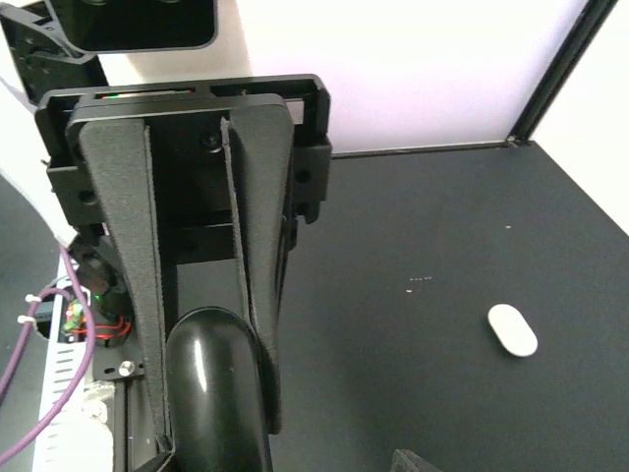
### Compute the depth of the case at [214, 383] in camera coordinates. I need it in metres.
0.101 m

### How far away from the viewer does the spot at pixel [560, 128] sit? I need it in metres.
0.833 m

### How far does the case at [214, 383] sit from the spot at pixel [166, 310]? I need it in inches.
1.3 in

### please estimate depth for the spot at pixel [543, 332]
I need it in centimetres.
56.3 cm

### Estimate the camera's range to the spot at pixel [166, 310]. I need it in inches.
4.9 in

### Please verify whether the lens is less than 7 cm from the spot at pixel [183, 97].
No

